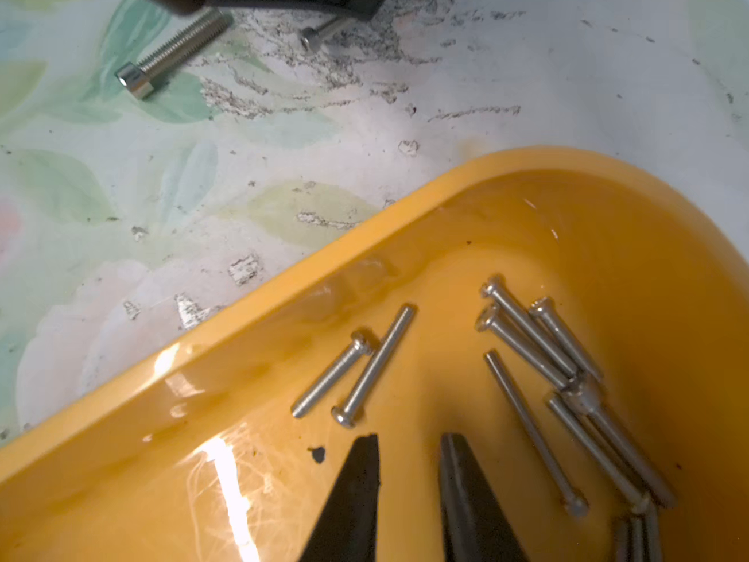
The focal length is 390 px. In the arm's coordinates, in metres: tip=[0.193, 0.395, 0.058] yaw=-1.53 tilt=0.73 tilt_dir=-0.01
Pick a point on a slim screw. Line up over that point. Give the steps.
Slim screw: pixel (345, 412)
Going straight down, the gripper lands at: (395, 418)
Error right in the image ≈ -0.017 m
Error up in the image ≈ 0.003 m
Image right, in the arm's axes = (cos(yaw), sin(yaw)) = (cos(-1.53), sin(-1.53)) = (0.041, -0.999)
Image up, in the arm's axes = (-sin(yaw), cos(yaw)) = (0.999, 0.041)
Move = error right × image right + error up × image up = -0.017 × (0.041, -0.999) + 0.003 × (0.999, 0.041) = (0.002, 0.017) m
Goal = tip + move = (0.193, 0.395) + (0.002, 0.017) = (0.195, 0.412) m
Distance to move = √(0.002² + 0.017²) = 0.017 m
Already lined up (within 0.02 m)? 0.017 < 0.02, so yes
